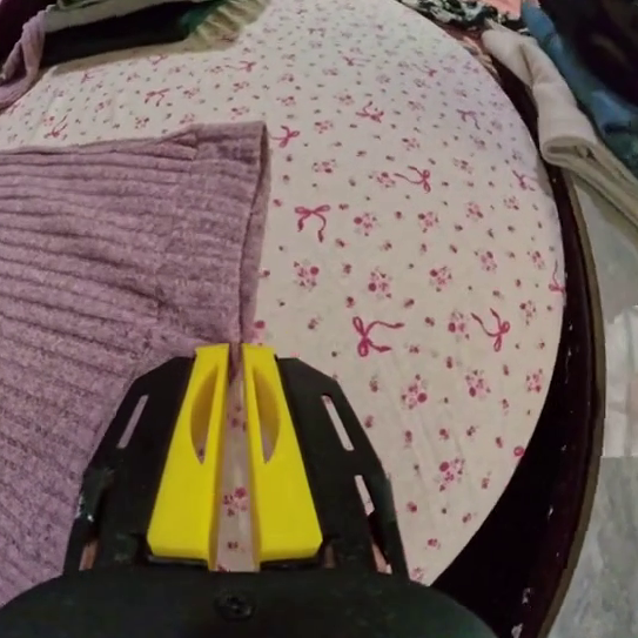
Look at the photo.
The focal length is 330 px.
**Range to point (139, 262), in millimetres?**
Its depth is about 198mm.

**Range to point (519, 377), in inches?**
Looks like 8.6in.

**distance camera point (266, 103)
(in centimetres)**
Close to 27.9cm.

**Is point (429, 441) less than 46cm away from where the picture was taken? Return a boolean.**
true

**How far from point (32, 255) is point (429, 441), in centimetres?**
31.3cm or so.

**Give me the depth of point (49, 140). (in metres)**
0.241m.

